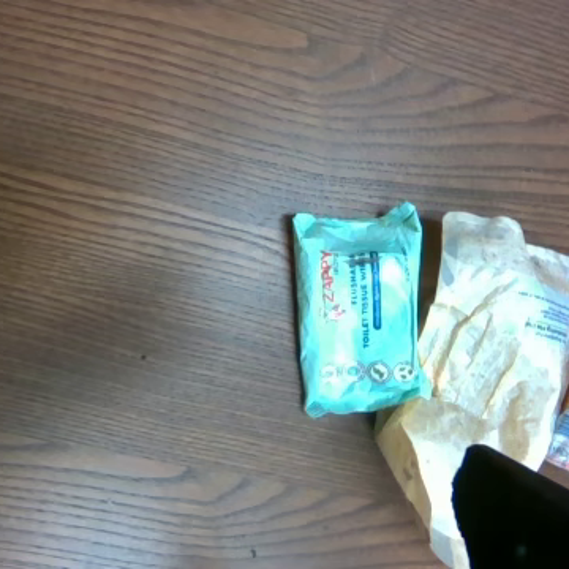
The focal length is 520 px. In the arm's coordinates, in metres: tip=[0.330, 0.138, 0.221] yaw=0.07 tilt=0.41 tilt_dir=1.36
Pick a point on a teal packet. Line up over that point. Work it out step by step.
Teal packet: pixel (357, 253)
Going straight down, the gripper lands at: (163, 315)
Error right in the picture: about 0.114 m
Error up in the picture: about 0.041 m
Picture right, in the arm's axes = (cos(yaw), sin(yaw)) = (cos(0.07), sin(0.07)) = (0.998, 0.070)
Picture up, in the arm's axes = (-sin(yaw), cos(yaw)) = (-0.070, 0.998)
Move = error right * picture right + error up * picture up = 0.114 * (0.998, 0.070) + 0.041 * (-0.070, 0.998) = (0.111, 0.049) m
Target = tip + move = (0.330, 0.138) + (0.111, 0.049) = (0.441, 0.187) m
Distance to move = sqrt(0.111^2 + 0.049^2) = 0.121 m
Lined up to begin with (within 0.02 m)? 0.121 >= 0.02, so no
